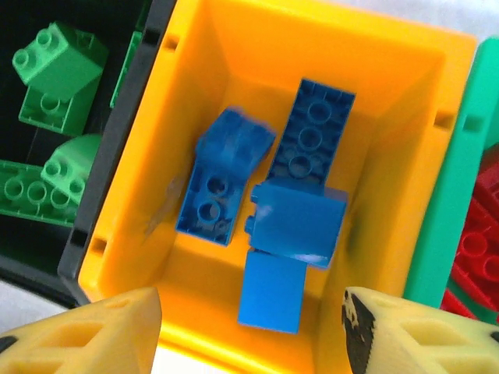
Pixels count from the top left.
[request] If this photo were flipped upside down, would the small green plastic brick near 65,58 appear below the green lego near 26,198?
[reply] yes
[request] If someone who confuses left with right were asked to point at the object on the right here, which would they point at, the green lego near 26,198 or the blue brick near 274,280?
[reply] the green lego
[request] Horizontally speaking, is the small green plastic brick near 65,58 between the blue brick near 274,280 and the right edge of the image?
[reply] no
